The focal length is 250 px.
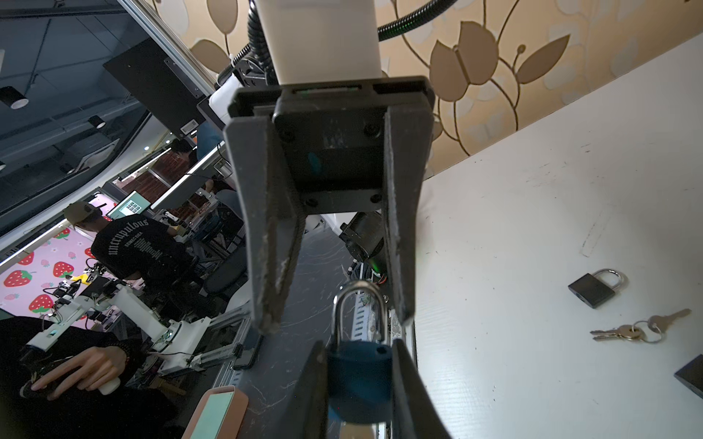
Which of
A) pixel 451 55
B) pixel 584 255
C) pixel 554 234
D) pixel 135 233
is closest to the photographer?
pixel 584 255

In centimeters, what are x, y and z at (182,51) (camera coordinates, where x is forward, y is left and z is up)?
(61.2, 44.3, 37.8)

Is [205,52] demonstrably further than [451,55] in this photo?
Yes

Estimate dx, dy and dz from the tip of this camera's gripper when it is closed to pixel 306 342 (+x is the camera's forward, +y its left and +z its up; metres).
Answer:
(0.447, 0.117, -0.215)

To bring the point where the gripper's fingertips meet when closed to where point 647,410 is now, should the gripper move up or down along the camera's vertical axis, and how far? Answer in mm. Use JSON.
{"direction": "down", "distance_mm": 118}

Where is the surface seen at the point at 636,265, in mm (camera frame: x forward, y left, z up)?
(293, -329, -59)

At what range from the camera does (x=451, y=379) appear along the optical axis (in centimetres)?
33.2

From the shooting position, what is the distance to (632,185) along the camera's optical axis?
1.163 feet

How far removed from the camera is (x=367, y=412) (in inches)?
2.41

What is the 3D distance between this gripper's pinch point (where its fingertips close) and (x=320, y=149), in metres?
0.09

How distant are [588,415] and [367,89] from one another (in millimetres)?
349

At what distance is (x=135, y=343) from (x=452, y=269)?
1.01 m

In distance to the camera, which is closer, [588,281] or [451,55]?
[588,281]

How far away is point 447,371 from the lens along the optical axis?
34.2 centimetres

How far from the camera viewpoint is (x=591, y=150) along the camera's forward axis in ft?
1.42

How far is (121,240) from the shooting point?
2105 mm

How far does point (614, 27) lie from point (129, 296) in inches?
53.80

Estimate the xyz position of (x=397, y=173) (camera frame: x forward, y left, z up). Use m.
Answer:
(0.097, -0.014, 0.015)

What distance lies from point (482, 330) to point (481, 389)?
6.9 cm

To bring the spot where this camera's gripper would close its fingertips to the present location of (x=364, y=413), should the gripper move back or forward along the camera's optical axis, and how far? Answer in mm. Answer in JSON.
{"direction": "back", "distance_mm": 33}

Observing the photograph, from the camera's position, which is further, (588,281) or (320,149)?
(588,281)

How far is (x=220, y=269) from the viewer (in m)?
1.53

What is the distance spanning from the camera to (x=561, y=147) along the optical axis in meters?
0.47

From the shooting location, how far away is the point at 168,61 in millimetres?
717

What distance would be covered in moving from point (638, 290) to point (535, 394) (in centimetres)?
16.2

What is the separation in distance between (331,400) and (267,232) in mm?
54

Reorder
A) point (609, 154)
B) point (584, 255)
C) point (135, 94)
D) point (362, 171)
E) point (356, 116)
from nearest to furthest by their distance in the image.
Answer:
point (356, 116) → point (362, 171) → point (584, 255) → point (609, 154) → point (135, 94)
